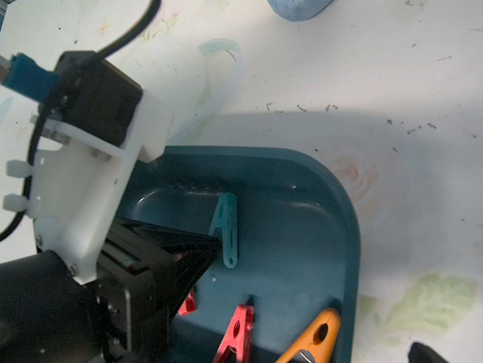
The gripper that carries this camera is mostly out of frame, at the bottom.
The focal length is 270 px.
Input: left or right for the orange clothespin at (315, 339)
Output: right
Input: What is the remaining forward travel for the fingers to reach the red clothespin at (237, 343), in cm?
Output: 7.2
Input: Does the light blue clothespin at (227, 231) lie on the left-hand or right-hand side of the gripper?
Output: left
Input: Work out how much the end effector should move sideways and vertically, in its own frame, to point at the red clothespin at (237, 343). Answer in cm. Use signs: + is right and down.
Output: -2.5, 8.4
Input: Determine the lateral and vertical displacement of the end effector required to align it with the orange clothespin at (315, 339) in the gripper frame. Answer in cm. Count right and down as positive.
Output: 2.8, 6.4
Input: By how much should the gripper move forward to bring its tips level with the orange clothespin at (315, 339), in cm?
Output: 5.9
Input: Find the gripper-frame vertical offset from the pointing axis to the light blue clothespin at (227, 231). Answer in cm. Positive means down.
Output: 2.9
